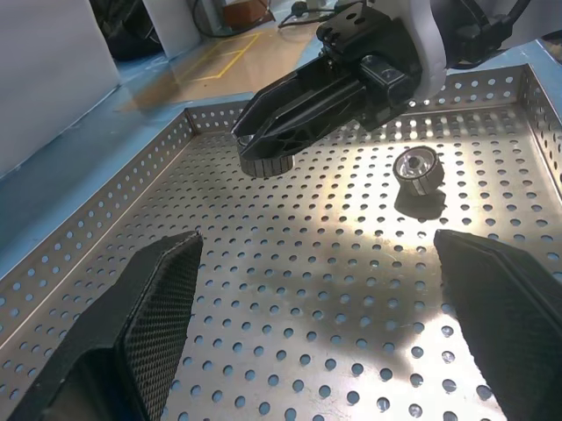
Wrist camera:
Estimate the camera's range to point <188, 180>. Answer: Point <188, 180> sits about 0.393 m away.
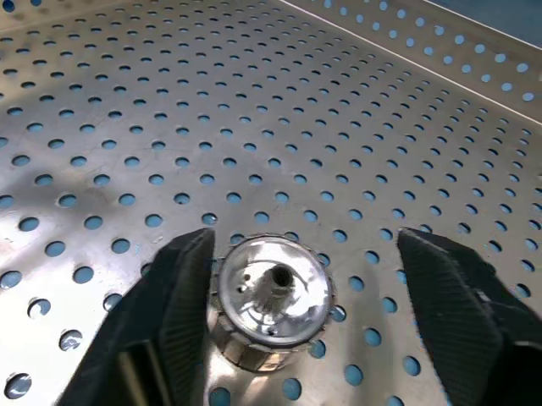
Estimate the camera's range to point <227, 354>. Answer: Point <227, 354> sits about 0.101 m away.
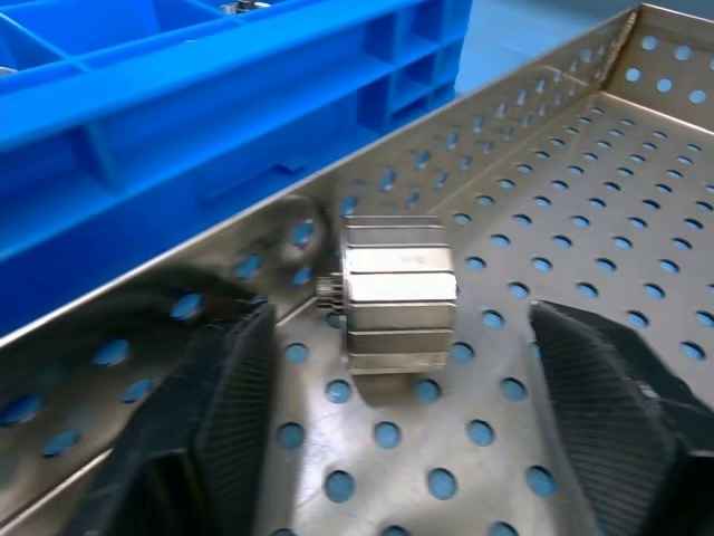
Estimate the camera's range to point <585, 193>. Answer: Point <585, 193> sits about 0.162 m away.
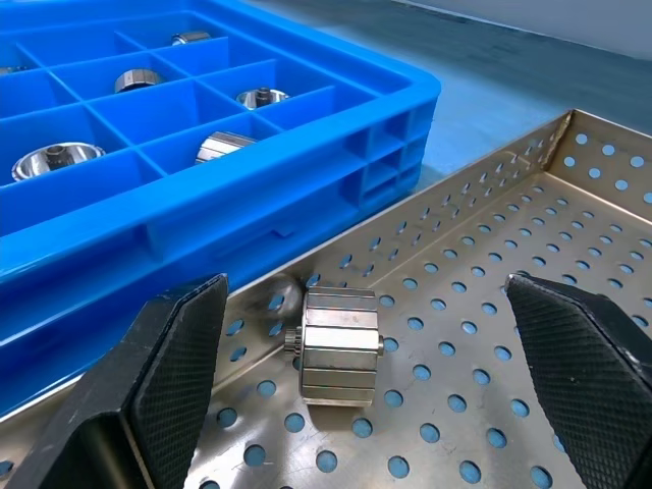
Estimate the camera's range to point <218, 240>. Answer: Point <218, 240> sits about 0.125 m away.
